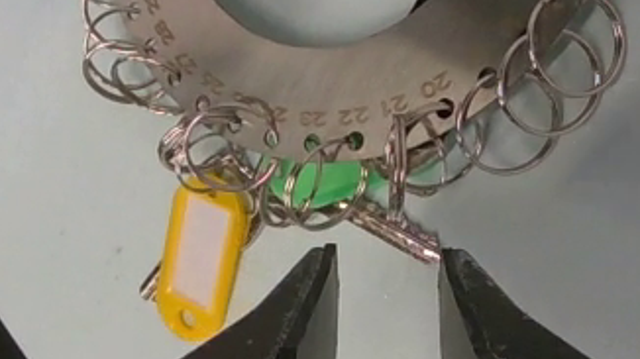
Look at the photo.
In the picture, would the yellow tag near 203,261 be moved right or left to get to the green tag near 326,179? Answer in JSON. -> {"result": "right"}
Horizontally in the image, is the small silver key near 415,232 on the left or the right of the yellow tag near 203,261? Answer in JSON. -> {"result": "right"}
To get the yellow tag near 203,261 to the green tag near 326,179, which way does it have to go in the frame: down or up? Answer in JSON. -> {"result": "up"}
